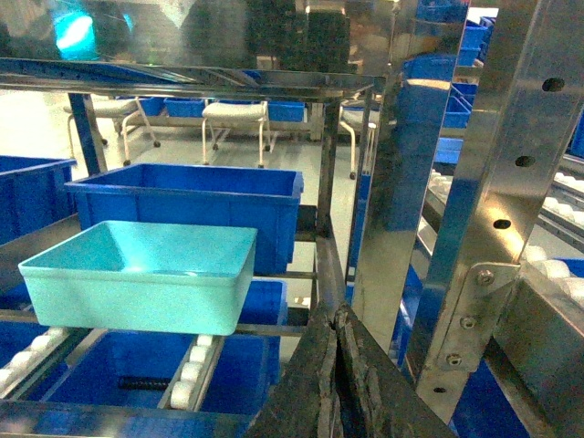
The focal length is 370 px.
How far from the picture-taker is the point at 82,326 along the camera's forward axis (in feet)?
1.812

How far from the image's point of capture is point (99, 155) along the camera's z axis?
1.006 metres

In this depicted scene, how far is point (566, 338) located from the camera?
0.817 ft

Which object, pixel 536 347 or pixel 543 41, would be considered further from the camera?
pixel 536 347

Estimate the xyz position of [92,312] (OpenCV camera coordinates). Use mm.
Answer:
(-306, 126, 540)

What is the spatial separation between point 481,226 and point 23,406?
0.508 metres

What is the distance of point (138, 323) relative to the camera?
545 mm

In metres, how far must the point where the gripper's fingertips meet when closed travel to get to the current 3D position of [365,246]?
0.177

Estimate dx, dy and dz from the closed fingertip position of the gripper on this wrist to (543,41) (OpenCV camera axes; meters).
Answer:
(0.131, -0.130, 0.108)

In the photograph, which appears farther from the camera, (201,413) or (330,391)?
(201,413)

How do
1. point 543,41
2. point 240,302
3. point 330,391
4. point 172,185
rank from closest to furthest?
1. point 330,391
2. point 543,41
3. point 240,302
4. point 172,185

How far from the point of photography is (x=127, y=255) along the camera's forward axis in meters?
0.750

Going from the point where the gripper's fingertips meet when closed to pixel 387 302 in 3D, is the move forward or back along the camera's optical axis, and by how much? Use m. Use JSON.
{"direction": "forward", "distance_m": 0.194}

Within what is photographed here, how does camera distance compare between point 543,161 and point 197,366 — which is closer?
point 543,161

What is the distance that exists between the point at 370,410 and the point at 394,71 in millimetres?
189

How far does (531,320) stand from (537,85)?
0.570ft

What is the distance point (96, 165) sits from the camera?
39.71 inches

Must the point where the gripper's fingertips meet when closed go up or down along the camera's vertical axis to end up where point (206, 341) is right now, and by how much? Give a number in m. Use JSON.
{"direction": "down", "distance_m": 0.147}

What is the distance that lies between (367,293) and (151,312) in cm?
37.1

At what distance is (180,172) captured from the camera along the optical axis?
104.4 centimetres

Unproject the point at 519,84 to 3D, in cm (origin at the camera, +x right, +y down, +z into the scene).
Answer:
(13.4, -8.8, 22.2)

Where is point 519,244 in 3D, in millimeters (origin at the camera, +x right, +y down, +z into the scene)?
(168, 12, 278)

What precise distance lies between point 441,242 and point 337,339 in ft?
0.844

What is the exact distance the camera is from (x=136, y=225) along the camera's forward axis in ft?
2.393

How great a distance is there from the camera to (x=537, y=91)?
0.223 metres

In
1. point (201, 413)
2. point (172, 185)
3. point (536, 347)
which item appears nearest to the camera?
point (536, 347)
